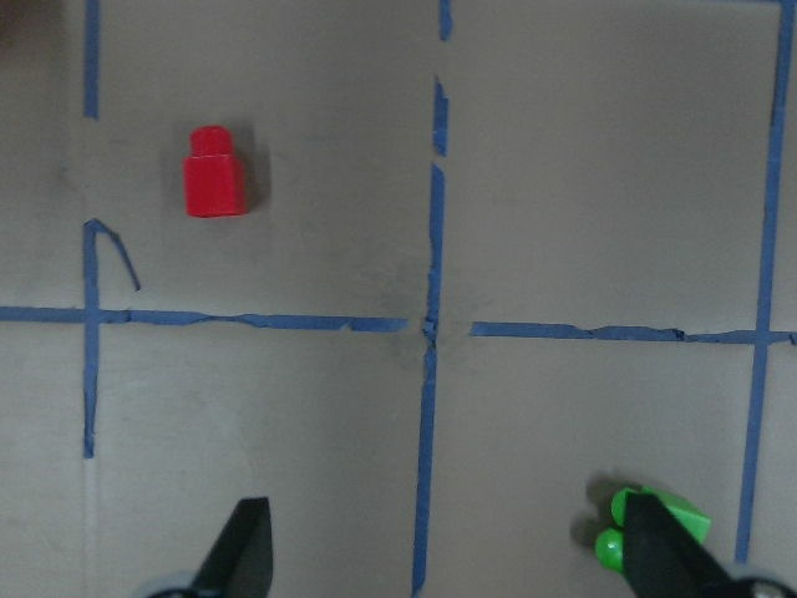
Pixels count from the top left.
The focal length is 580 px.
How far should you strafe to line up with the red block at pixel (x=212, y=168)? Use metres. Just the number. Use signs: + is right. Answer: -0.132
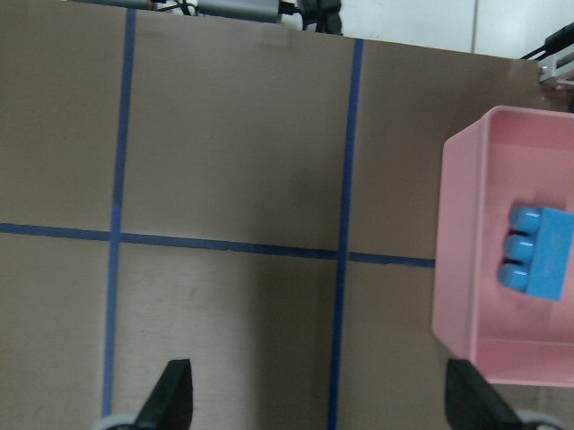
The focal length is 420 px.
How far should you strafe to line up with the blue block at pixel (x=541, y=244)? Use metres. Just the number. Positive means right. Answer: +0.246
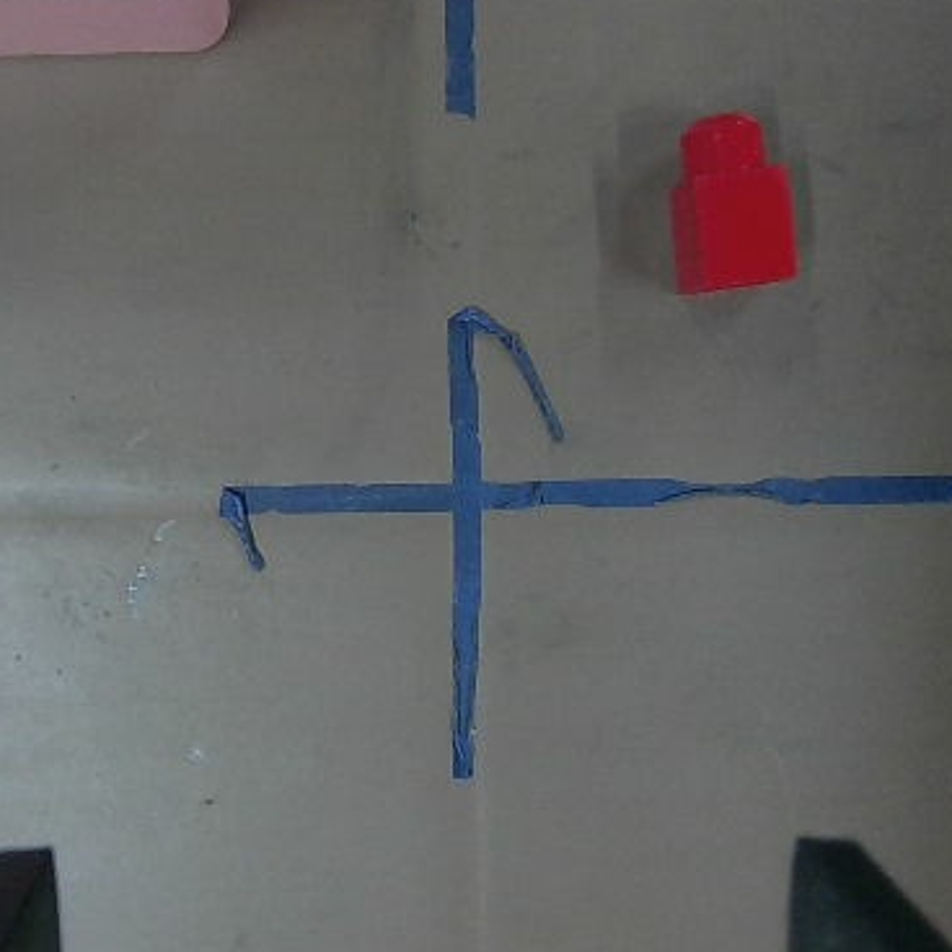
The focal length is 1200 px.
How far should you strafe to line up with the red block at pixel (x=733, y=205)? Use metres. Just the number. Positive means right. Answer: +0.120
